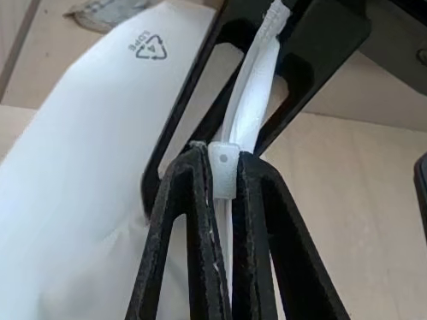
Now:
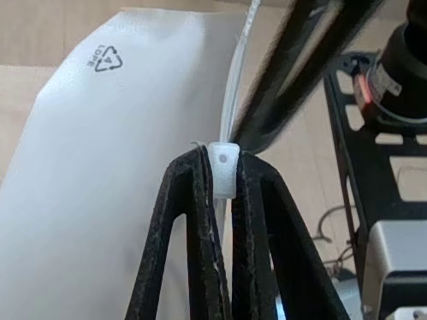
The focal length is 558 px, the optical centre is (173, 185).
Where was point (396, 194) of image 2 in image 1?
out of view
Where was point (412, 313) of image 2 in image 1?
out of view
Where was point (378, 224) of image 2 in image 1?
out of view
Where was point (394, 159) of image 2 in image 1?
out of view
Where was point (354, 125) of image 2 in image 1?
out of view
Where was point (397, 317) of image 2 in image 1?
out of view
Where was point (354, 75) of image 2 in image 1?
out of view
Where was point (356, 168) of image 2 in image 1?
out of view
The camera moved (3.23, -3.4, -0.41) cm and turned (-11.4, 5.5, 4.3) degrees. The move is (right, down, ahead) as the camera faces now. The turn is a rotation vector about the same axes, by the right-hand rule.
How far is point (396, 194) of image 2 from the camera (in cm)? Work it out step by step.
Same point in image 1: out of view, so can't triangulate
Depth ≈ 55.4 cm
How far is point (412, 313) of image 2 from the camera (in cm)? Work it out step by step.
Same point in image 1: out of view, so can't triangulate
Depth ≈ 48.8 cm
